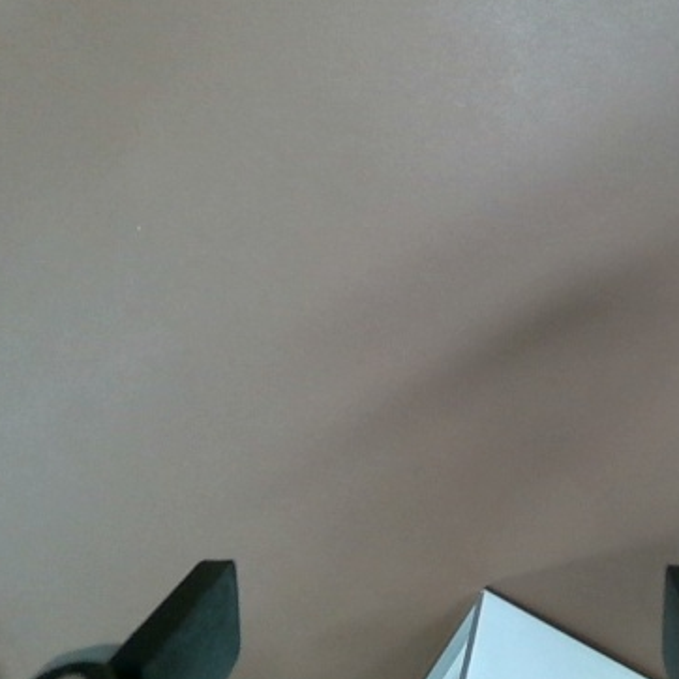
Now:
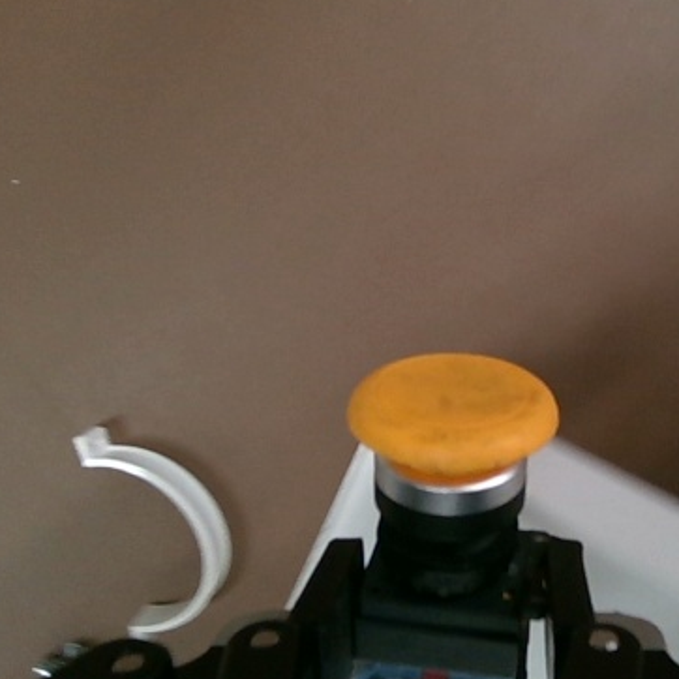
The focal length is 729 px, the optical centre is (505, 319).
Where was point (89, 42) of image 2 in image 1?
out of view
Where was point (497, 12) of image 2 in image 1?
[223, 252]
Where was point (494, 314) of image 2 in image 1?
[237, 517]
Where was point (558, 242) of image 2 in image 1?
[292, 459]
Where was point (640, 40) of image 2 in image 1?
[357, 288]
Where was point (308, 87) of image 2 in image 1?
[46, 302]
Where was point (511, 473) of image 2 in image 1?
moved
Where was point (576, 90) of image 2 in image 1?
[301, 328]
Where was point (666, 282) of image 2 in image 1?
[394, 500]
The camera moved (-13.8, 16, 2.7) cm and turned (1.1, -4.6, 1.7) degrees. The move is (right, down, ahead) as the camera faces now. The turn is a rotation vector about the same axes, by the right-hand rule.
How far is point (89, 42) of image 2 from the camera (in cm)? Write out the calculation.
In image 1: out of view, so can't triangulate
Depth by eye ≈ 49.1 cm
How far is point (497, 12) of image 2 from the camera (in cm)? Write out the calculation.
In image 1: (223, 252)
Lens distortion: small
With the camera's turn undone = (223, 252) rotated by (-1.1, 4.6, -1.7) degrees = (287, 275)
Disparity in y = 275 − 12 = 263 px
Pixels from centre = 275 − 319 = -44 px
Depth = (focal length × move down − pixels from centre × move ahead) / disparity = (729 × 16 − (-44) × 2.7) / 263 = (11664 − (-118.8)) / 263 = 11782.8 / 263 = 44.8 cm
